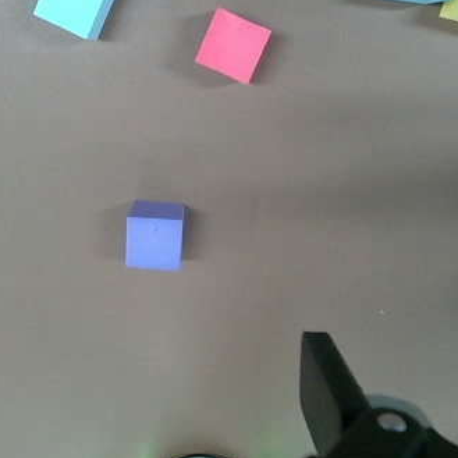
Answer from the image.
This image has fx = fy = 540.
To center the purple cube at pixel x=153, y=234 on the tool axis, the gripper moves 1 cm left and 6 cm down.
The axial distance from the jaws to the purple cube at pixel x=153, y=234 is 42 cm.
